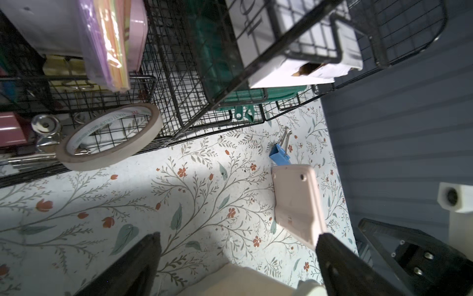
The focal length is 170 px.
distance left right from fingers to the storage box @ 253,46? Should be 0.012 m right.
In the end effector frame, what up/down move lines me up with the storage box @ 253,46? That's 0.095 m up, gripper frame.
Would the storage box @ 253,46 remain out ahead of the end effector after it moves 0.04 m forward? yes
